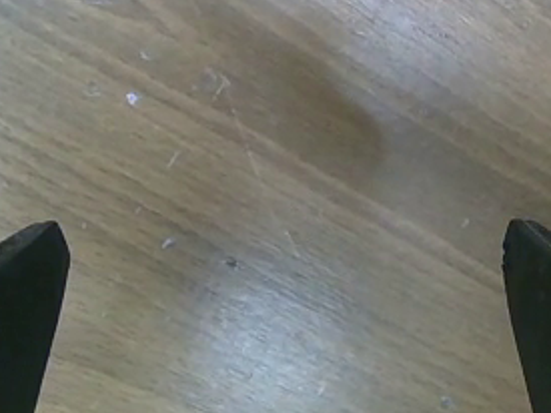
Input: How far does pixel (409, 65) lie from the point of view of this shot (inches)?
Output: 7.8 inches.
Input: Tell me by how much pixel (491, 293) is farther from the camera than pixel (45, 23). [inches]
Output: 1.2 inches.
Input: distance between pixel (453, 397) and pixel (491, 293) (inches)?
Output: 1.3 inches.
Input: Depth estimate for pixel (453, 397), please. [inches]
Output: 8.9 inches.
Input: Depth of pixel (417, 103) from the viewer (inches)?
Output: 7.9 inches.
Input: Estimate the distance between the camera and pixel (305, 373). [inches]
Output: 8.6 inches.
